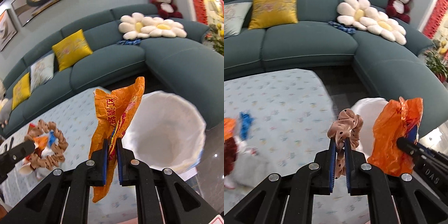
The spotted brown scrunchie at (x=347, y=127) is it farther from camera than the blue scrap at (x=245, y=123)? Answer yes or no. No.
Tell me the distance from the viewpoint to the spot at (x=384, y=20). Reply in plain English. 112.6 cm from the camera.
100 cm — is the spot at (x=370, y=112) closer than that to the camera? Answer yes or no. Yes.
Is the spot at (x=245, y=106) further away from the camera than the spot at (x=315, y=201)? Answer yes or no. Yes.
